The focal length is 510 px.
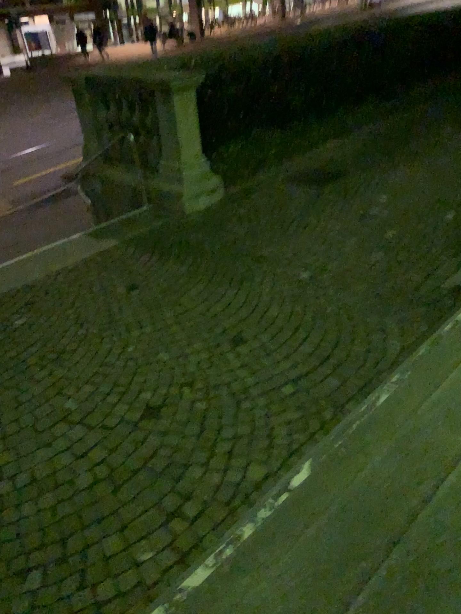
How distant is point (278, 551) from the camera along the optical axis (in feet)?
6.65

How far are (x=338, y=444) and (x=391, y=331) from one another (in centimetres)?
122

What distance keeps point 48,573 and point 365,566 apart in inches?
53.6

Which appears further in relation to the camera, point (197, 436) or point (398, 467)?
point (197, 436)

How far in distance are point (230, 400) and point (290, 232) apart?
2206mm

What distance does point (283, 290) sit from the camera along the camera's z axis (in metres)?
4.12

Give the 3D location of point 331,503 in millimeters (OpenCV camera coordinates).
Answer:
(422, 843, 2102)

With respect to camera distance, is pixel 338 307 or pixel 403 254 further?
pixel 403 254

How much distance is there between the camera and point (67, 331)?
398 cm

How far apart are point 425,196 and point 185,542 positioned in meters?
4.04

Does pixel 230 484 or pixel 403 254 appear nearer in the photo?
pixel 230 484

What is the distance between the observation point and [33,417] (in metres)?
3.12

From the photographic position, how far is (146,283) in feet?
14.9

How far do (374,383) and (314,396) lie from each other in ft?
1.17

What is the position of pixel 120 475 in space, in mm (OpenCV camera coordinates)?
(-570, 911, 2646)

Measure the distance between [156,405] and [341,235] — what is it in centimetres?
243

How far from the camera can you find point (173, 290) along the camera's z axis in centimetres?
436

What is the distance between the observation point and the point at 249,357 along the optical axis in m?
3.37

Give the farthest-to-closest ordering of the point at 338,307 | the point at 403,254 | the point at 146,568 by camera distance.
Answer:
the point at 403,254
the point at 338,307
the point at 146,568

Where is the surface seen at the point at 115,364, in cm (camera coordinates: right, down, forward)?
(-79, 44, 350)

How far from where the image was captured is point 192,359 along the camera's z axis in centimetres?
344

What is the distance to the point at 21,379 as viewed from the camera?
3508 millimetres

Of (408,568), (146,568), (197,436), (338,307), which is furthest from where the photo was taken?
(338,307)
